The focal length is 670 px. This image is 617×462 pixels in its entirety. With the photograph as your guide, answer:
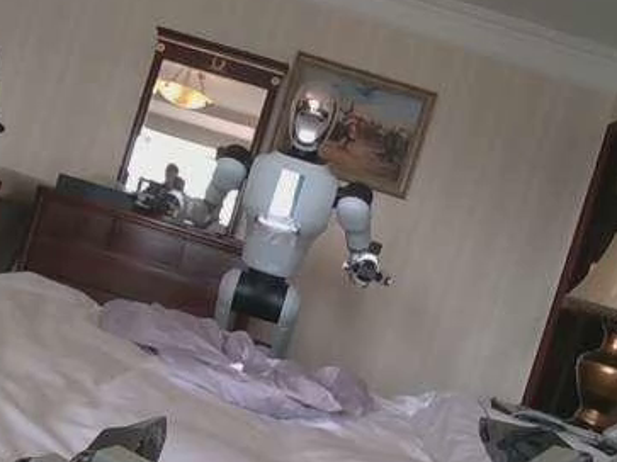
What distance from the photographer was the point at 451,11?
3781 millimetres

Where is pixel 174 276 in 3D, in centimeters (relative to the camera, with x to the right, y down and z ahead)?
(-65.3, 22.1, 322.5)

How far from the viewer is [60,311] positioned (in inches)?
56.67

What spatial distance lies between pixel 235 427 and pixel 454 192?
296.7 centimetres

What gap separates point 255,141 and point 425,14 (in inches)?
46.27

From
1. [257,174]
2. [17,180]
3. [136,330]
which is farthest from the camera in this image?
[17,180]

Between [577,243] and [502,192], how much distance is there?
484mm

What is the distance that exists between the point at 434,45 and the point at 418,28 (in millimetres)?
126

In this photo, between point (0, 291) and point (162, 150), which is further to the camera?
point (162, 150)

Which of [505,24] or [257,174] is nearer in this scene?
[257,174]

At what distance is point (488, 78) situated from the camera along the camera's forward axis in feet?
12.34

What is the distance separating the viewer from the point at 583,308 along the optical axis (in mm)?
2402

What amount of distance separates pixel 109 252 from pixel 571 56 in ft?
8.85

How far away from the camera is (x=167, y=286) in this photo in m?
3.22

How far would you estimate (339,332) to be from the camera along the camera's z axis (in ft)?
12.10

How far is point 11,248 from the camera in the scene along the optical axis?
3.27 meters

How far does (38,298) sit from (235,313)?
823mm

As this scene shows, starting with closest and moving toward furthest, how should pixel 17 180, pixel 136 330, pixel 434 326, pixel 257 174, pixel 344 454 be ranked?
pixel 344 454 → pixel 136 330 → pixel 257 174 → pixel 17 180 → pixel 434 326

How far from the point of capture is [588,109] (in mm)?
3751

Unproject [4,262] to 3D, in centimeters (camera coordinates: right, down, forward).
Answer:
(-151.9, 15.7, 328.0)

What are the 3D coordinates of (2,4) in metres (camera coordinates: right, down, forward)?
(-1.705, -1.263, 3.747)

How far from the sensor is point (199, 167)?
3.68m

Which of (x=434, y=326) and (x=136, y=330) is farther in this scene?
(x=434, y=326)
